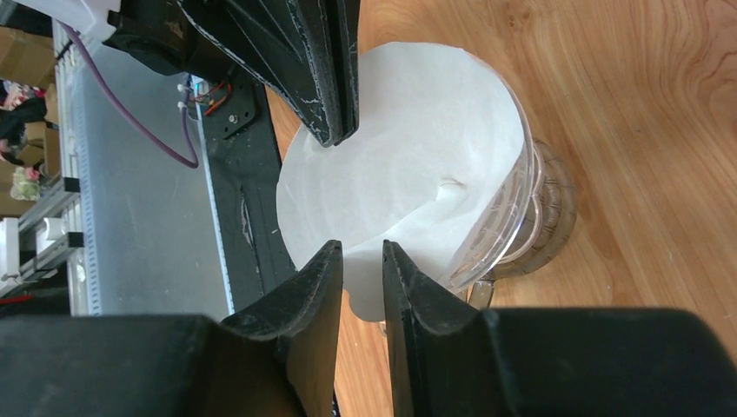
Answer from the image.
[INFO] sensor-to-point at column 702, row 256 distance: 22.6 cm
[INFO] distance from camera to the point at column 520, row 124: 12.2 cm
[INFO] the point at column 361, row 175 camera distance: 16.1 cm
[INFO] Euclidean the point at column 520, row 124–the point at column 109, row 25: 39.2 cm
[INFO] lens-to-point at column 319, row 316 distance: 8.3 cm
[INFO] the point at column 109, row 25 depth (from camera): 34.5 cm
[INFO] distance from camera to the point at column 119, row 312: 60.0 cm
